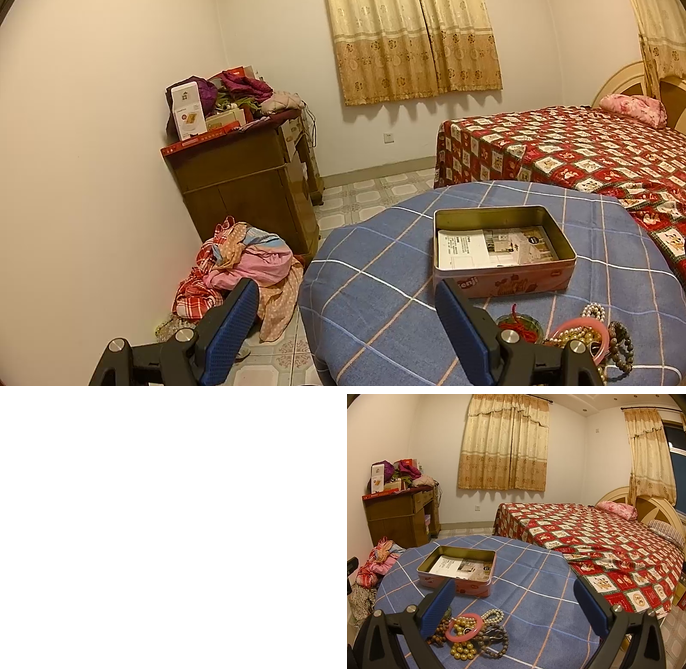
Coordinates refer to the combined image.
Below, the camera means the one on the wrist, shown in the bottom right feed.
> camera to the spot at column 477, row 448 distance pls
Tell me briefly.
Somewhere near 188 cm.
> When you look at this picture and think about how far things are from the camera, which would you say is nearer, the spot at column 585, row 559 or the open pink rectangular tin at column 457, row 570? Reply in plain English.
Going with the open pink rectangular tin at column 457, row 570.
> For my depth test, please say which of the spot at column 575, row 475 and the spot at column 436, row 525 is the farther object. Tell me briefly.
the spot at column 575, row 475
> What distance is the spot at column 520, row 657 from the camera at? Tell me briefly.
It's about 16 cm away.
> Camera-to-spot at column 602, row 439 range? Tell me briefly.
The spot at column 602, row 439 sits about 197 cm away.
